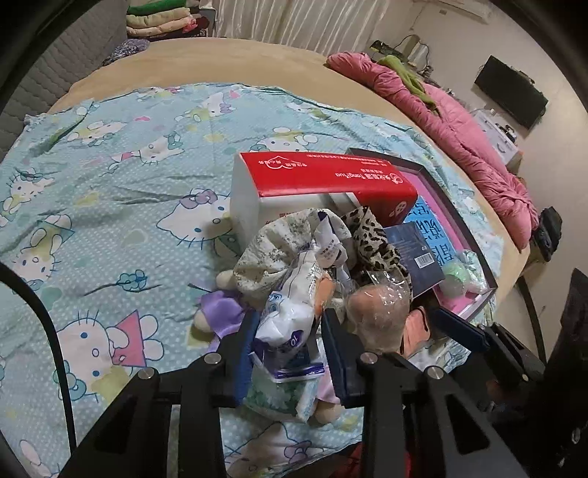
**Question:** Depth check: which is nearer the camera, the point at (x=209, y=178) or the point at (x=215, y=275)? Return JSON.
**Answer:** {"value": "point at (x=215, y=275)"}

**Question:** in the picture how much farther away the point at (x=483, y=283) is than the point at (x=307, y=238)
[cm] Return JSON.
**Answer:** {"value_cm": 12.4}

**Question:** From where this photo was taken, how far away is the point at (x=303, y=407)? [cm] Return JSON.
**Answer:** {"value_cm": 11.3}

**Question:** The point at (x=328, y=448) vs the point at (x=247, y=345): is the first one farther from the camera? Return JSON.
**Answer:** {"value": true}

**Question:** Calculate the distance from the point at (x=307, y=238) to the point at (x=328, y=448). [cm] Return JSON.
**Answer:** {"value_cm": 18.3}

